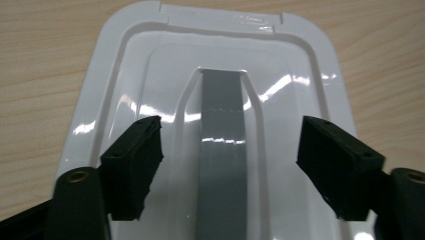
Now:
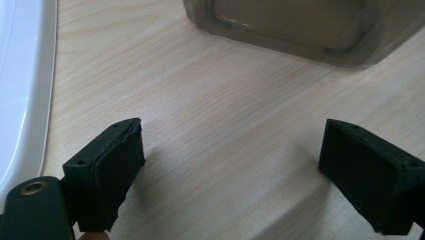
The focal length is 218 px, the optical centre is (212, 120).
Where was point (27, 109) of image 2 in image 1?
out of view
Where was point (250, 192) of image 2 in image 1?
out of view
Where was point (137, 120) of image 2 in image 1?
on the gripper
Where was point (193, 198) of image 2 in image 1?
out of view
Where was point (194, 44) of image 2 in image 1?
out of view
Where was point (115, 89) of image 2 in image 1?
out of view
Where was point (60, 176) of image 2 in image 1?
on the gripper
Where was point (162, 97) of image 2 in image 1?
out of view
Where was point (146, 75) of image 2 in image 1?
out of view
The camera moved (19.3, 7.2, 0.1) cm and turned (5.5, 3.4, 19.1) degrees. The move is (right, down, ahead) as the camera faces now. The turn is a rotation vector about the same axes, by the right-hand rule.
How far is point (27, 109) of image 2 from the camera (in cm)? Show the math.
Match in image 1: out of view, so can't triangulate
Estimated depth ≈ 11.0 cm
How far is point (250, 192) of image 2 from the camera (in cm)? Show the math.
Match in image 1: out of view, so can't triangulate
Estimated depth ≈ 10.0 cm
